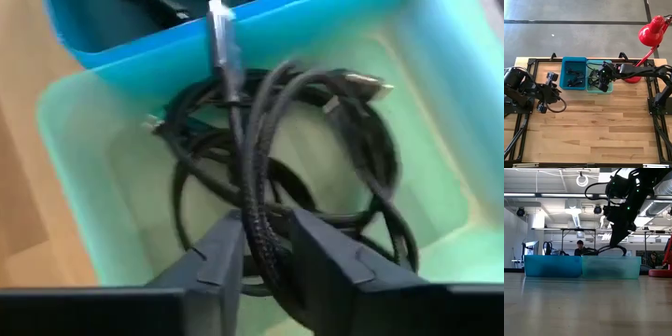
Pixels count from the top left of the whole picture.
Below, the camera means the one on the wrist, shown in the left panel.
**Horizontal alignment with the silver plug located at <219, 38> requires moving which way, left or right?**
Left

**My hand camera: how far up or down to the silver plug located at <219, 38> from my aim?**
Up by 6 centimeters

